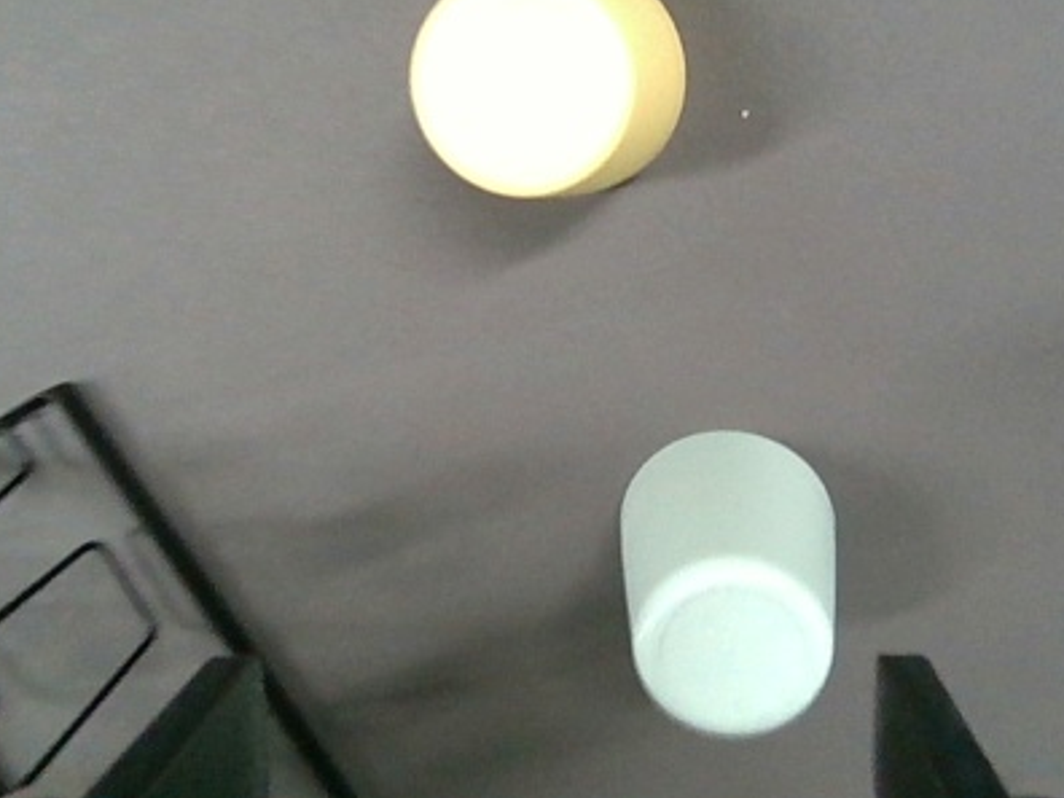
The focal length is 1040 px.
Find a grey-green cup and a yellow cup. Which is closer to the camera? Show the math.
Grey-green cup: at (729, 579), depth ≈ 28.9 cm
Yellow cup: at (546, 79), depth ≈ 25.8 cm
Depths: 25.8 < 28.9
Closer to the camera: yellow cup
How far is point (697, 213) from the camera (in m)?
0.349
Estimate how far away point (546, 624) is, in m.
0.389
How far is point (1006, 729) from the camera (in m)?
0.389
